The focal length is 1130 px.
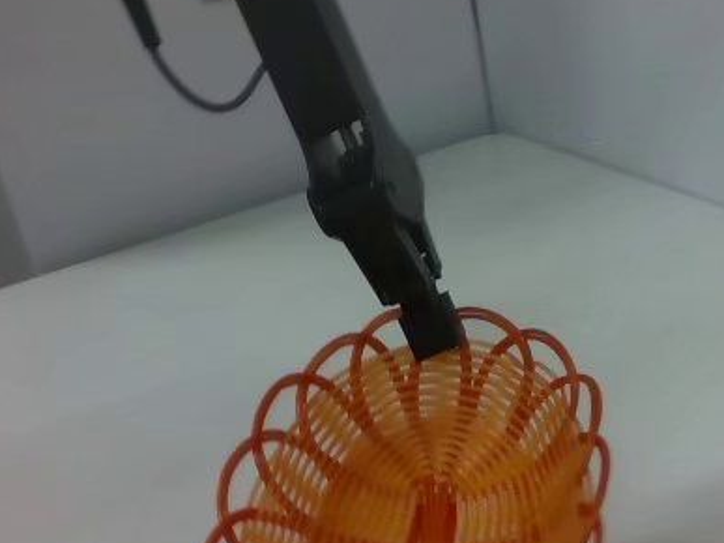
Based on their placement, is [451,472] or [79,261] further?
[79,261]

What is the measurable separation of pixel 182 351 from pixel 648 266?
284 millimetres

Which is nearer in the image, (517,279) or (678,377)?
(678,377)

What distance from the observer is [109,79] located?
86.2 cm

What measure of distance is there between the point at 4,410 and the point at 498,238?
326mm

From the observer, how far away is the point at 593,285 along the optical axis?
2.148 ft

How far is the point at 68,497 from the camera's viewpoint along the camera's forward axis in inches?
22.07

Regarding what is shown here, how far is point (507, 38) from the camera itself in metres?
0.908

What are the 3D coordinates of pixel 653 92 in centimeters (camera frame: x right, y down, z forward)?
(19.4, -11.9, 74.9)

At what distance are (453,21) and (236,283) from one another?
0.318 m

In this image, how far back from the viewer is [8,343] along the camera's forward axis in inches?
30.12

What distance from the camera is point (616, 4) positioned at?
75.4cm

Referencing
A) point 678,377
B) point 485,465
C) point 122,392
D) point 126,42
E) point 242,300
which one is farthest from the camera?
point 126,42

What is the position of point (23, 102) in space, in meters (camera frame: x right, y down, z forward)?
(-0.244, -0.122, 0.847)

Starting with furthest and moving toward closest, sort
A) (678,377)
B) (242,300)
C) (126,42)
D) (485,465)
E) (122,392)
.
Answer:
(126,42), (242,300), (122,392), (678,377), (485,465)

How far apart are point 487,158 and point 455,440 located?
0.515 meters

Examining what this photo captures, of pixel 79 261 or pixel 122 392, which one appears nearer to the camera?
pixel 122 392

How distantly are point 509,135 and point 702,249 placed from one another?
0.322 metres

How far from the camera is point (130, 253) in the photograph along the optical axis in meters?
0.885

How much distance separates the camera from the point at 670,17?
0.704 meters

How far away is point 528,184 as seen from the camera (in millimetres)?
843

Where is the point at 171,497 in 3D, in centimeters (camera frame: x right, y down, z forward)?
(-9.0, 10.7, 54.0)

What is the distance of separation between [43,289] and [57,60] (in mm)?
166
